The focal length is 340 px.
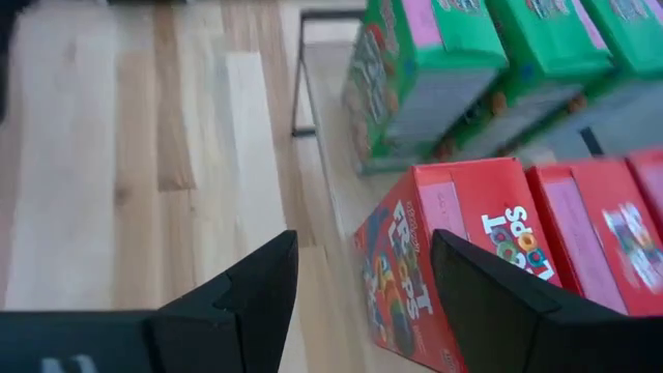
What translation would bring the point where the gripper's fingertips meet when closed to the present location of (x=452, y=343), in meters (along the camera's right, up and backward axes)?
(0.025, -0.030, 0.005)

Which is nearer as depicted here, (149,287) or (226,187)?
(149,287)

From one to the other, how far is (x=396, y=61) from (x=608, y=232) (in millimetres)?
108

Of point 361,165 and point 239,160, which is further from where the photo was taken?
point 239,160

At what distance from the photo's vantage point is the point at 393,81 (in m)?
0.163

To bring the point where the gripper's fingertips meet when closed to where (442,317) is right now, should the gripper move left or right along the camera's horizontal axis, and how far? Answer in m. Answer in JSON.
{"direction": "right", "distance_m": 0.024}

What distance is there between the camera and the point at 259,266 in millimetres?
77

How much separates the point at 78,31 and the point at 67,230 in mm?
235

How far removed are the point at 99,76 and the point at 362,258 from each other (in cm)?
37.2

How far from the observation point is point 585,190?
4.47 inches

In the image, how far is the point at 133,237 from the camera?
0.332 metres

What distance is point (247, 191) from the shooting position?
0.366 metres

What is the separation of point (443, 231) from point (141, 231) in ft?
1.075

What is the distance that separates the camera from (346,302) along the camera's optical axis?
1.148 ft

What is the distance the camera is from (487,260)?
0.081 metres

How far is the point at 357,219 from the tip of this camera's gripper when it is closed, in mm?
113

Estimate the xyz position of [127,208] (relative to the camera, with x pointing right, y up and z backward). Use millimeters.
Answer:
(-213, -20, -339)

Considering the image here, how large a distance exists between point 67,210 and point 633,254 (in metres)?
0.425

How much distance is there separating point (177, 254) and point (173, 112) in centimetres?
16.0

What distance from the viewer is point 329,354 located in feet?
1.089

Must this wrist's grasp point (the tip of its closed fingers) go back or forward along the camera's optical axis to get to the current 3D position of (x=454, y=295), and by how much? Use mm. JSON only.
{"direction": "back", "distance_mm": 20}

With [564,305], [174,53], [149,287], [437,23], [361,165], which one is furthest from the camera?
[174,53]

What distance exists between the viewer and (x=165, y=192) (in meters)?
0.350

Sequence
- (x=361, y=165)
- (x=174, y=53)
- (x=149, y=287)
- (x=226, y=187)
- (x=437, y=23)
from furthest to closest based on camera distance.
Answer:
(x=174, y=53) > (x=226, y=187) > (x=149, y=287) > (x=361, y=165) > (x=437, y=23)

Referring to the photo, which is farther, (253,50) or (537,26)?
(253,50)

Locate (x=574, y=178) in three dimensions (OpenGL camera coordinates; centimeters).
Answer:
(8.2, 0.4, -11.4)

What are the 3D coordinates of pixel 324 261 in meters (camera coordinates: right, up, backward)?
(-0.013, -0.078, -0.358)
